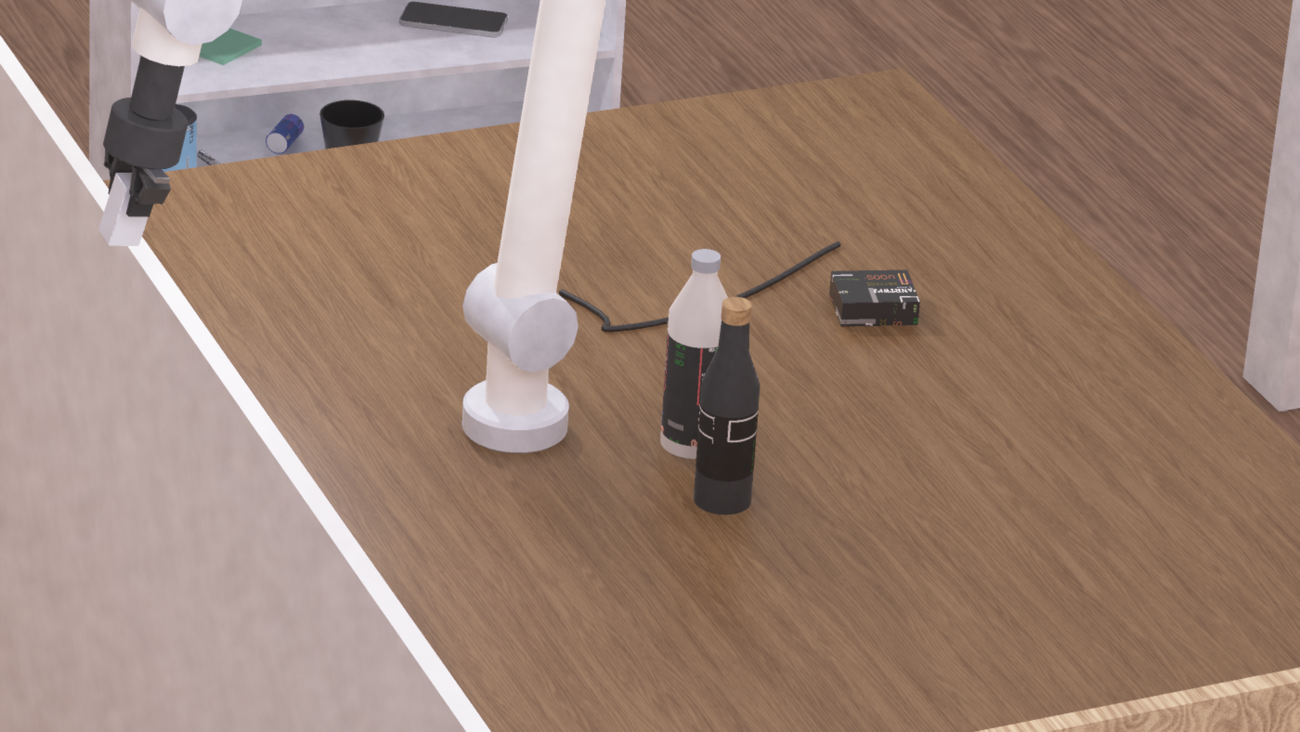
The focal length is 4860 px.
From the lens, the spot at pixel (196, 536) is about 4.84 metres away.
The depth of the bottle located at (728, 418) is 4.95 metres.
In this image, the depth of the box located at (117, 216) is roughly 4.71 metres.
The spot at pixel (712, 392) is at a depth of 4.94 metres.
The camera's distance to the spot at pixel (789, 703) comes out to 4.70 metres.
From the camera's viewpoint, the closer of the spot at pixel (1150, 234) and the spot at pixel (1003, 703) is the spot at pixel (1003, 703).
The camera sees the spot at pixel (931, 168) at a depth of 5.73 metres.
From the lens, the spot at pixel (536, 445) is about 5.08 metres away.
